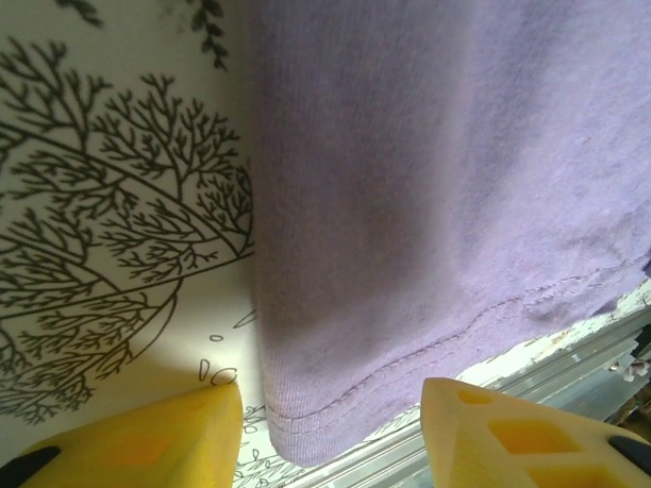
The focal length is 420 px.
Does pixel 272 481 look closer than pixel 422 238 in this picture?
No

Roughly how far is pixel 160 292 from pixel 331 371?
0.138 ft

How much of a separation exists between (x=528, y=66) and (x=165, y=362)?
0.079m

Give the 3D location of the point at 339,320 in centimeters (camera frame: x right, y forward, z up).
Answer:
(0.3, 8.0, -1.5)

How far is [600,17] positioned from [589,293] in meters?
0.112

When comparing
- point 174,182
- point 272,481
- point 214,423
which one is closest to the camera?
point 174,182

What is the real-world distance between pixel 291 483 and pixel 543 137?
0.461 ft

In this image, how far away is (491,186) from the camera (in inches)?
3.20

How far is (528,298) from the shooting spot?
0.128 meters

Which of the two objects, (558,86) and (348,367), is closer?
(558,86)

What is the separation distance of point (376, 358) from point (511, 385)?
15.9 cm

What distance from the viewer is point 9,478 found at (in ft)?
0.185

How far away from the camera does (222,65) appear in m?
0.047

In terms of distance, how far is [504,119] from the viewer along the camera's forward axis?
7.0cm

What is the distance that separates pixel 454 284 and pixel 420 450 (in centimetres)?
15.6

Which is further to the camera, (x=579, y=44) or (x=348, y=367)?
(x=348, y=367)

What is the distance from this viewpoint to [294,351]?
79 millimetres

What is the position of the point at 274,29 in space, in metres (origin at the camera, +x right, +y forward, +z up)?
(-0.006, 0.045, 0.024)

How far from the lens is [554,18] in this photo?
0.203 feet

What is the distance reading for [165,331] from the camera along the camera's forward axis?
6.9 cm

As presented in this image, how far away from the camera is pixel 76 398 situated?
6.9 centimetres

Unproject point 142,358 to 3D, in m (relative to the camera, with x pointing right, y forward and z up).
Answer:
(-0.032, 0.071, -0.020)

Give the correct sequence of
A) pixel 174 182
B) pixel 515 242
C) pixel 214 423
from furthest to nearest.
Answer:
pixel 515 242
pixel 214 423
pixel 174 182
